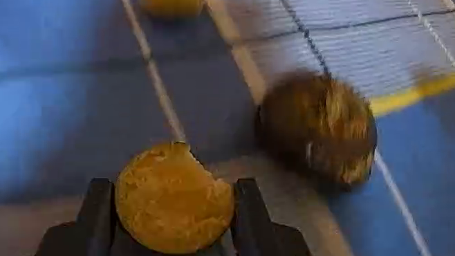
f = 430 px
If the small round brown fruit at (172,200) tows the dark mottled fruit at (318,131) behind it, which way is the pair heading in the image, right or left?
Left.
If I push the dark mottled fruit at (318,131) from its right side, will it move toward the centre or away from the centre of the photo?
Toward the centre.
For someone behind the camera facing the same way, is the blue checked cloth at (9,10) on their left-hand side?
Yes.
